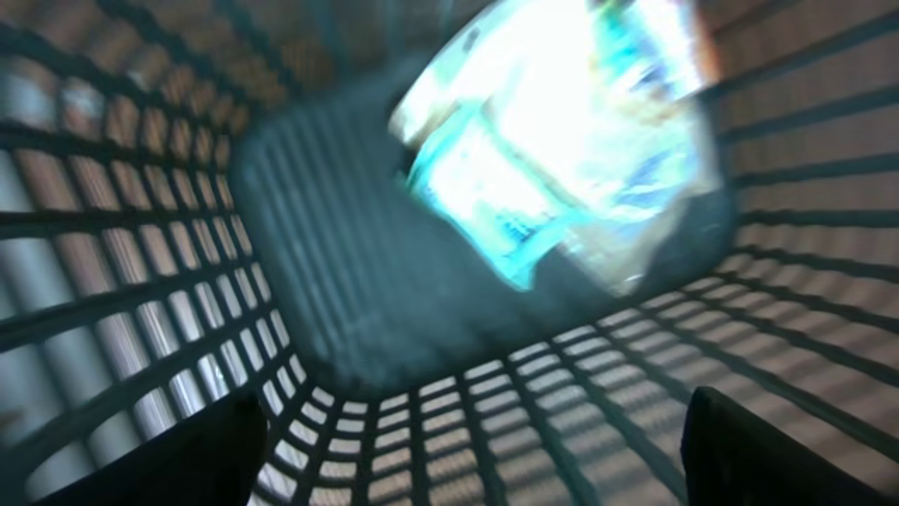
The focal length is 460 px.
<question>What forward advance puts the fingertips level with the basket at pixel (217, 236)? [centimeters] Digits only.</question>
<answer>19.1</answer>
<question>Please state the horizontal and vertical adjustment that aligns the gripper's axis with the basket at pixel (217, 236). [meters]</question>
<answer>0.147 left, 0.044 down</answer>
